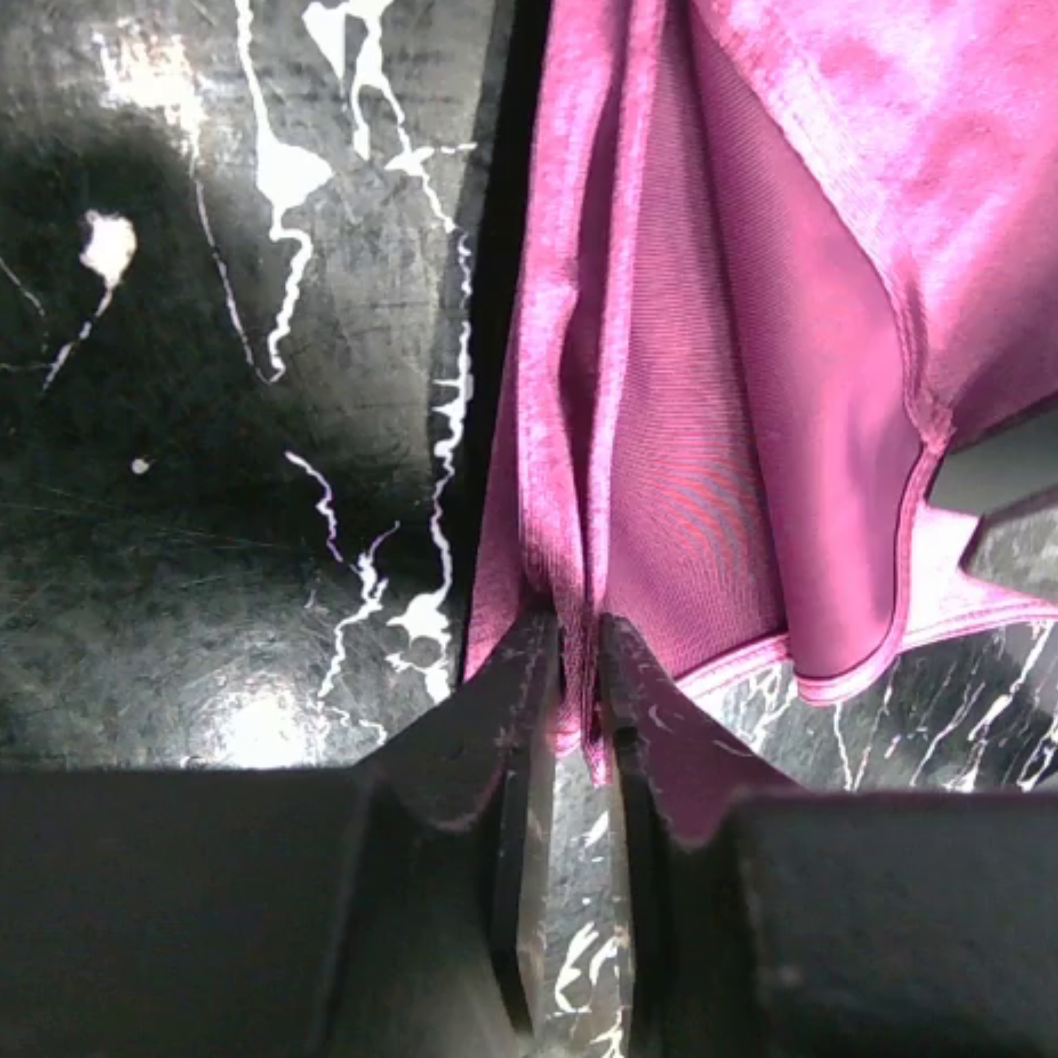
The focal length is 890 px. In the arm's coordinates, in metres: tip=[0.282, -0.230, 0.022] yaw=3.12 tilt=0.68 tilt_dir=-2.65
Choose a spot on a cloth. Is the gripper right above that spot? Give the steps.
Cloth: at (858, 206)
Where the gripper would land: (567, 618)
Error right in the image ≈ 0.061 m
Error up in the image ≈ 0.061 m
Image right, in the arm's axes = (cos(yaw), sin(yaw)) = (cos(3.12), sin(3.12)) = (-1.000, 0.022)
Image up, in the arm's axes = (-sin(yaw), cos(yaw)) = (-0.022, -1.000)
Move = error right × image right + error up × image up = 0.061 × (-1.000, 0.022) + 0.061 × (-0.022, -1.000) = (-0.062, -0.060) m
New position = tip + move = (0.282, -0.230) + (-0.062, -0.060) = (0.220, -0.290) m
Length of the move = √((-0.062)² + (-0.060)²) = 0.086 m
Lined up (within 0.02 m)? 0.086 ≥ 0.02, so no
